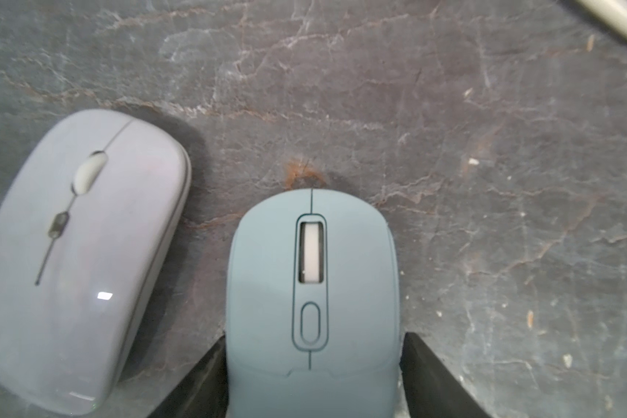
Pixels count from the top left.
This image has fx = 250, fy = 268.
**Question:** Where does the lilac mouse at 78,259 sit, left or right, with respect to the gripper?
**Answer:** Left

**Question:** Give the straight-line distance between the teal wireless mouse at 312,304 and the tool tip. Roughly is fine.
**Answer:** Around 3 cm

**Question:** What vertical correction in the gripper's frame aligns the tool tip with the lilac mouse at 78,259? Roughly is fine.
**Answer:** Up: 4 cm

